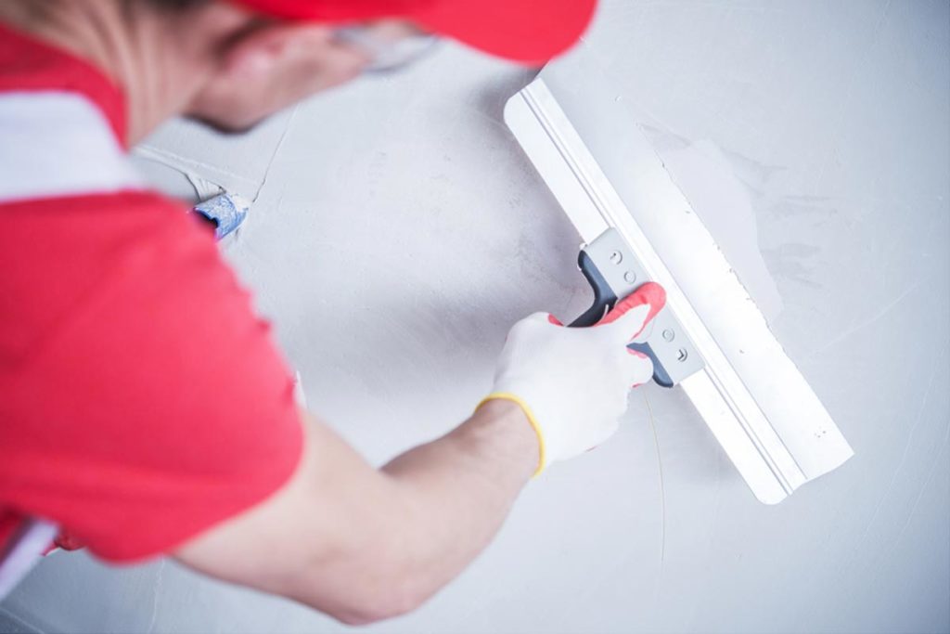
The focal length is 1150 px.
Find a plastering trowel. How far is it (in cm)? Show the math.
Location: (690, 279)
Edges: (535, 82), (804, 481)
Span in the image = √((804 - 535)² + (481 - 82)²) = 481 px
Actual span ≈ 43.3 cm
Distance from the camera = focal length × actual span / span in the image = 1150 × 43.3 / 481 = 103.5 cm
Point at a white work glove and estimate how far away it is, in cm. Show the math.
Location: (576, 373)
Edges: (528, 420), (663, 290)
Span in the image = √((663 - 528)² + (420 - 290)²) = 187 px
Actual span ≈ 16.3 cm
Distance from the camera = focal length × actual span / span in the image = 1150 × 16.3 / 187 = 100.2 cm
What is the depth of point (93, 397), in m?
0.67
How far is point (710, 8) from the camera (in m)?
1.03
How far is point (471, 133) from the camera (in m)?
1.11
